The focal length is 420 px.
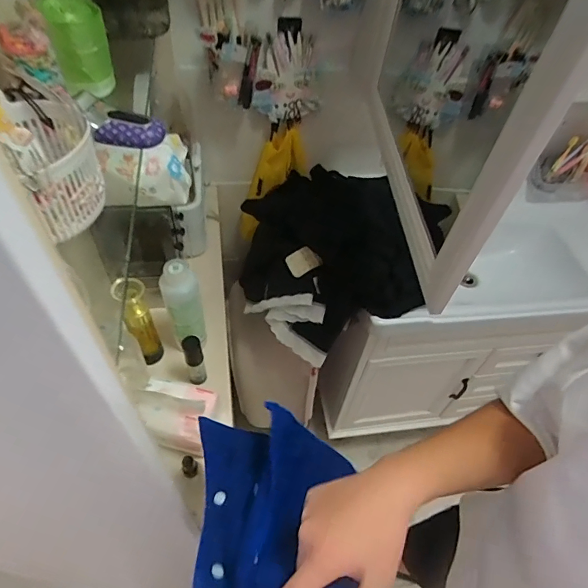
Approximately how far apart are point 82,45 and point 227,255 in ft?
2.650

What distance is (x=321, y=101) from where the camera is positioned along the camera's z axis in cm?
93.7

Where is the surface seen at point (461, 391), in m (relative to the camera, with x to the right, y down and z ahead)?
(0.480, 0.279, 1.216)

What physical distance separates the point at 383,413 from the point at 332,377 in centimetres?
32.2

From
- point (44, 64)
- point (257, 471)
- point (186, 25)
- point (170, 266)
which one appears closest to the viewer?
point (44, 64)

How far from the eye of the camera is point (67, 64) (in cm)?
52.3

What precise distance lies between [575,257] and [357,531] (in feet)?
3.515

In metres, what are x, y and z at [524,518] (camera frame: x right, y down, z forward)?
(0.199, 0.194, 0.367)

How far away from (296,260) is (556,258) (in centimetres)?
74.0

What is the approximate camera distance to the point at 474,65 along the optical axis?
35.06 inches

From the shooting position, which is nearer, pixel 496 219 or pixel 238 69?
pixel 496 219

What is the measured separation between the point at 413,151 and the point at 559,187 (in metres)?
0.422

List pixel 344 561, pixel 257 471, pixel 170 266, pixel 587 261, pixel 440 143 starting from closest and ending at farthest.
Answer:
pixel 344 561
pixel 257 471
pixel 170 266
pixel 440 143
pixel 587 261

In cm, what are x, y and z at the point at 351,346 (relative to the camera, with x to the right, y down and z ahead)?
(13.7, 12.5, 100.6)

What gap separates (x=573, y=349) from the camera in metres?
0.382

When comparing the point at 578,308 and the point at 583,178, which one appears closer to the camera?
the point at 578,308

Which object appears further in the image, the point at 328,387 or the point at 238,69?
the point at 328,387

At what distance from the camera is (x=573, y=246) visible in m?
1.133

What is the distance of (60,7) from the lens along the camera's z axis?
1.702 ft

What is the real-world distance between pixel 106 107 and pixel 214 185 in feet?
2.073

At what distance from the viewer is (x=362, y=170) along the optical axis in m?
1.110

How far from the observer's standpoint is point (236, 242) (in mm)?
1221

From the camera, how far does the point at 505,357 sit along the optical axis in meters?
1.119
